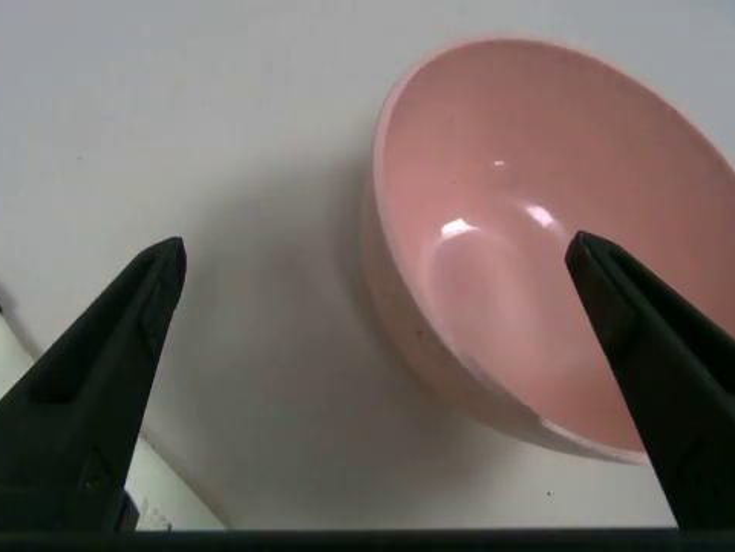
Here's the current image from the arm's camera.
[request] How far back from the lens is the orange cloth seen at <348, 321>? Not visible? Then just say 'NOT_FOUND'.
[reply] NOT_FOUND
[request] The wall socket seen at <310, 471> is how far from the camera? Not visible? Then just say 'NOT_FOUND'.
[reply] NOT_FOUND
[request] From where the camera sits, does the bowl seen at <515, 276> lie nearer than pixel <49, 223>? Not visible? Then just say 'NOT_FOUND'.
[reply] no
